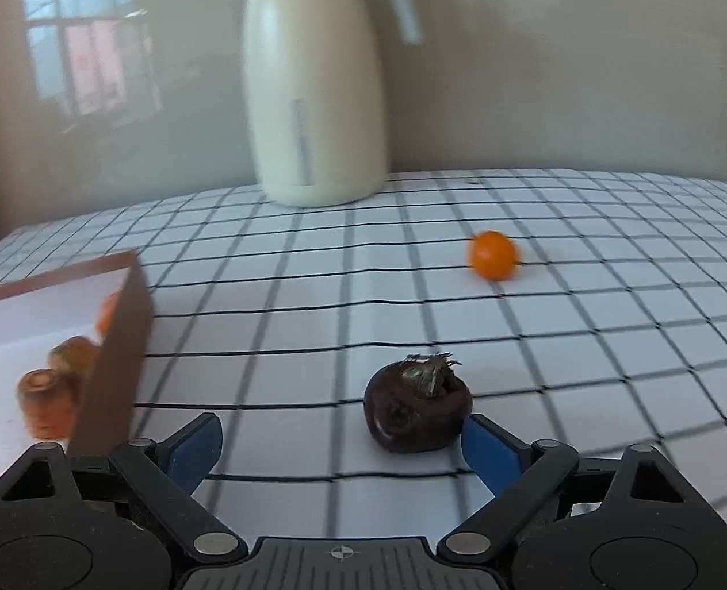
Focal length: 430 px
What's the distance from my viewpoint to the checked cloth located at (602, 334) (mm)? No need to be exact.
Approx. 212 millimeters.
Estimate the camera's range to the cream jug located at (317, 87). Measure in mm. No need to be exact.
Approx. 337 millimeters.
So how far away from us is the surface at (485, 27) in this picture (mm)? No need to be exact.
Approx. 406 millimeters.
